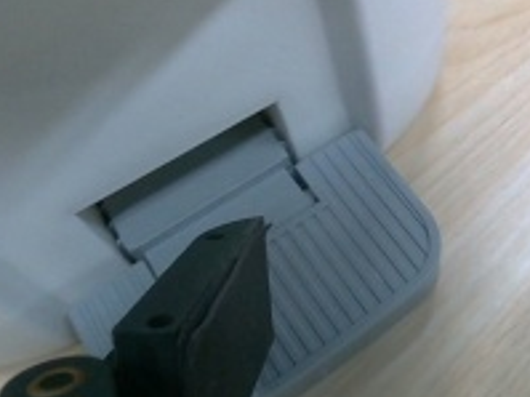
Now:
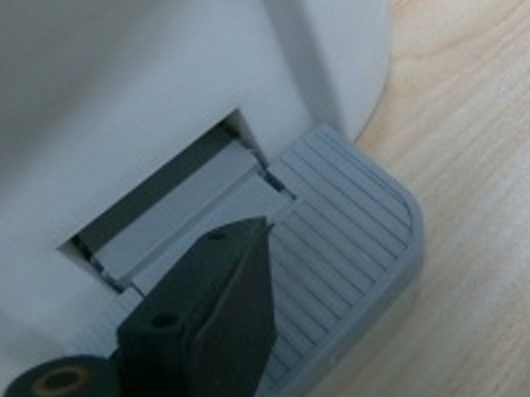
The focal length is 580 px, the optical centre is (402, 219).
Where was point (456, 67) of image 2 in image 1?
[502, 40]
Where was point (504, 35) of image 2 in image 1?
out of view
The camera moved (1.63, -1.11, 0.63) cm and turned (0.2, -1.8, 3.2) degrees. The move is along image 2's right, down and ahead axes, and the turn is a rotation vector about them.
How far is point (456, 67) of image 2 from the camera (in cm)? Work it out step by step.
Same point in image 1: (502, 40)
Lens distortion: small
With the camera's turn undone = (502, 40) rotated by (-0.2, 1.8, -3.2) degrees = (511, 35)
Shift in x = 511 - 456 = 55 px
Pixels from centre = 511 - 402 = 109 px
Depth = (focal length * move right - pixels from centre * move ahead) / shift = (580 * 1.63 - 109 * 0.63) / 55 = (945.4 - 68.67) / 55 = 876.73 / 55 = 15.9 cm
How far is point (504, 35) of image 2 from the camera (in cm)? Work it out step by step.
Same point in image 1: out of view, so can't triangulate
Estimated depth: about 16.4 cm
